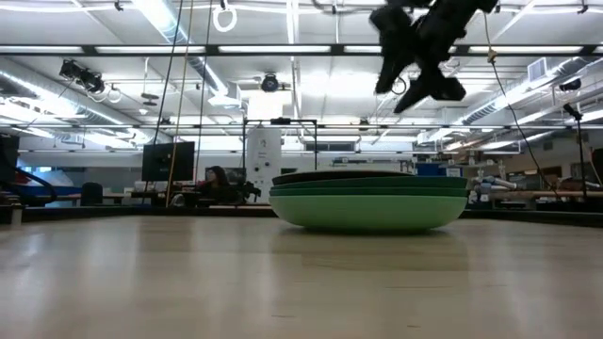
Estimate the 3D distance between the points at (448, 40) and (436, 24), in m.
0.027
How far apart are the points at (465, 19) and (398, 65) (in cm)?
12.3
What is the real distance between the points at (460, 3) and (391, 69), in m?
0.132
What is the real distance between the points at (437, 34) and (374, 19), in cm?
9.0
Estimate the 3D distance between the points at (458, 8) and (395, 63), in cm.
11.9
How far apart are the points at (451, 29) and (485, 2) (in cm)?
7.8
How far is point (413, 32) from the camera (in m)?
0.405
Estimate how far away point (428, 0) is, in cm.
45.6
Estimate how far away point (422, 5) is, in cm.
47.5
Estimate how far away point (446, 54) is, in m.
0.429
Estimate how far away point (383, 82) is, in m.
0.425
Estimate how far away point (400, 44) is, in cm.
40.9
